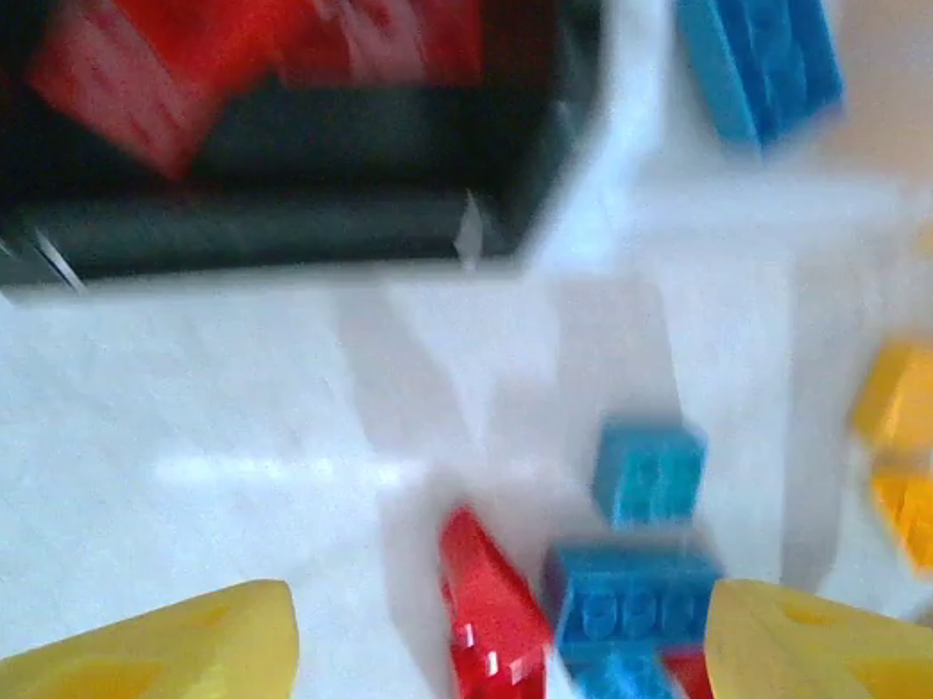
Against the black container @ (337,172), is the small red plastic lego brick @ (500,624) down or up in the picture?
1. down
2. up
1
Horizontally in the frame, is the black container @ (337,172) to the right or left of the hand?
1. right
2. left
2
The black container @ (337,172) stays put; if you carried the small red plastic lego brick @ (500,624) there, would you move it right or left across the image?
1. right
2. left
2
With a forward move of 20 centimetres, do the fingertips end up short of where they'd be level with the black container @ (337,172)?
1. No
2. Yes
1
